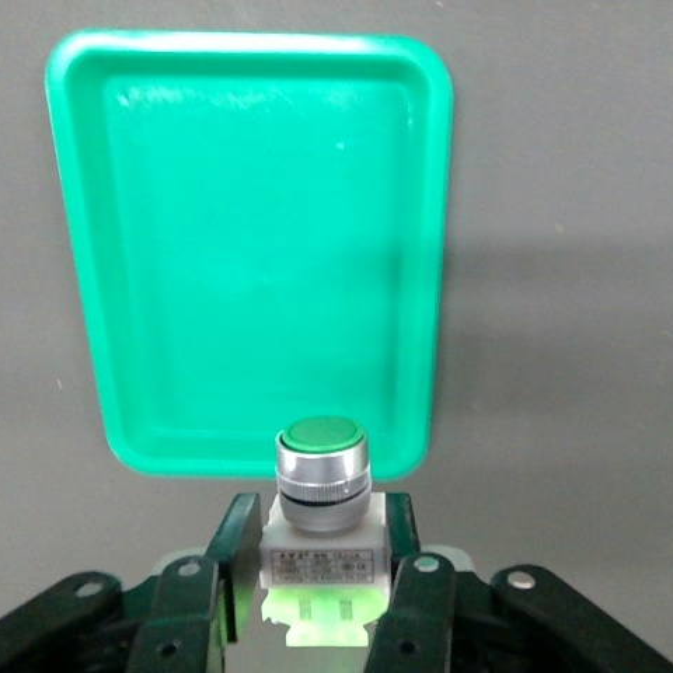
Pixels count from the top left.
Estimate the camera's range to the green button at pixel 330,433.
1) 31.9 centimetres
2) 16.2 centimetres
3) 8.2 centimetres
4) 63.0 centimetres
2) 16.2 centimetres
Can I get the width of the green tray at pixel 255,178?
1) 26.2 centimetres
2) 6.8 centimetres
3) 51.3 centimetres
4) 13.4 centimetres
1) 26.2 centimetres
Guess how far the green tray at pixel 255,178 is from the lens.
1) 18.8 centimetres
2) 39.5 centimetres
2) 39.5 centimetres
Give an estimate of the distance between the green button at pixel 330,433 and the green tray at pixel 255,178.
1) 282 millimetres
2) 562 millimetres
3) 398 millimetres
1) 282 millimetres
